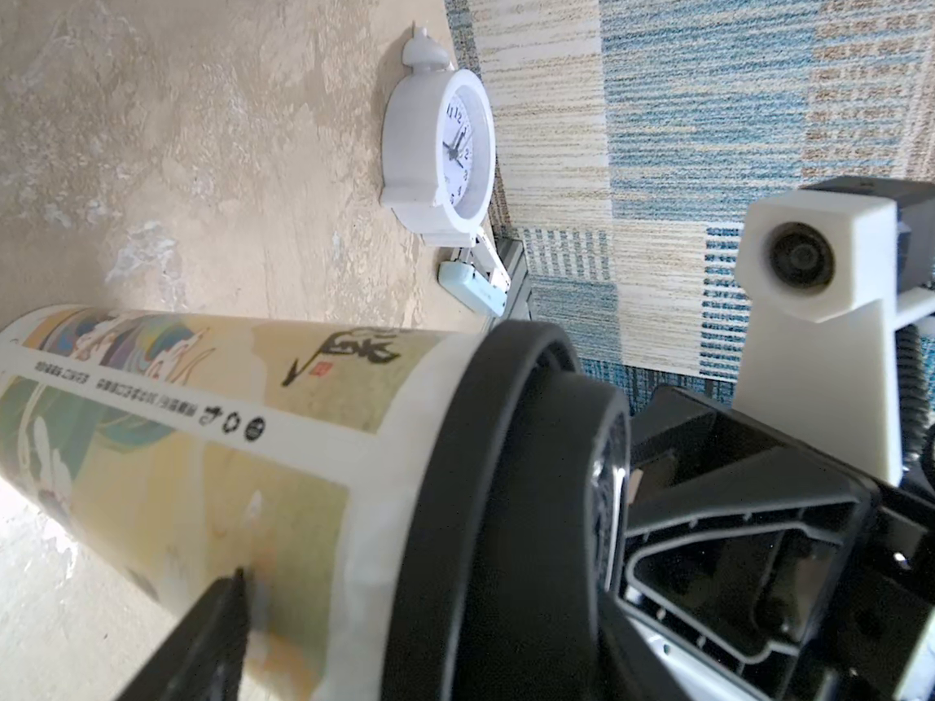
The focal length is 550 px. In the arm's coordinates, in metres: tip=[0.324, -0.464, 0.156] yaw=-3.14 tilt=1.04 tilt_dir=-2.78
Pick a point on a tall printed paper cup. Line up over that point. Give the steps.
Tall printed paper cup: pixel (218, 444)
Going straight down, the gripper lands at: (14, 432)
Gap right in the picture ≈ -0.011 m (measured in the arm's xy plane; from this camera angle, the point appears right of the landing spot)
Gap up in the picture ≈ 0.025 m (measured in the arm's xy plane; from this camera angle, the point appears below the landing spot)
Picture right, in the arm's axes = (cos(yaw), sin(yaw)) = (cos(-3.14), sin(-3.14)) = (-1.000, -0.002)
Picture up, in the arm's axes = (-sin(yaw), cos(yaw)) = (0.002, -1.000)
Move = gap right · picture right + gap up · picture up = -0.011 · (-1.000, -0.002) + 0.025 · (0.002, -1.000) = (0.011, -0.025) m
New position = tip + move = (0.324, -0.464) + (0.011, -0.025) = (0.335, -0.489) m
Distance to move = √(0.011² + (-0.025)²) = 0.027 m
Lined up already (within 0.02 m)? 0.027 ≥ 0.02, so no
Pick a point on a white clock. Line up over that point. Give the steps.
White clock: pixel (441, 159)
Going straight down, the gripper lands at: (14, 432)
Gap right in the picture ≈ 0.242 m
Gap up in the picture ≈ 0.093 m
Picture right, in the arm's axes = (cos(yaw), sin(yaw)) = (cos(-3.14), sin(-3.14)) = (-1.000, -0.002)
Picture up, in the arm's axes = (-sin(yaw), cos(yaw)) = (0.002, -1.000)
Move = gap right · picture right + gap up · picture up = 0.242 · (-1.000, -0.002) + 0.093 · (0.002, -1.000) = (-0.242, -0.093) m
New position = tip + move = (0.324, -0.464) + (-0.242, -0.093) = (0.082, -0.557) m
Distance to move = √((-0.242)² + (-0.093)²) = 0.259 m
Lined up already (within 0.02 m)? 0.259 ≥ 0.02, so no
